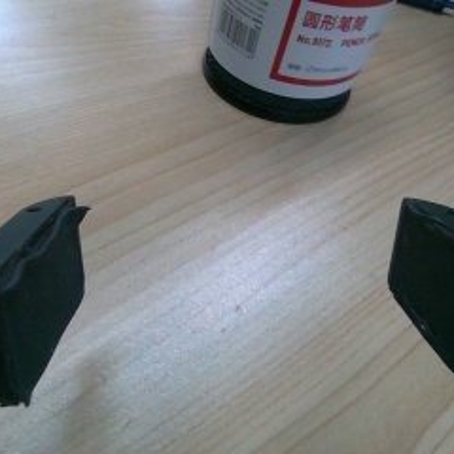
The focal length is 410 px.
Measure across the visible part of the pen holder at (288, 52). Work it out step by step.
Physical span: about 7.9 cm
Edge pixels: (203, 61), (364, 61)
Apparent span = 364 - 203 = 161 px
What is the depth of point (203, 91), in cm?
21.2
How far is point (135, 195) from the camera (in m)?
0.166
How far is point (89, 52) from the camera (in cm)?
21.9
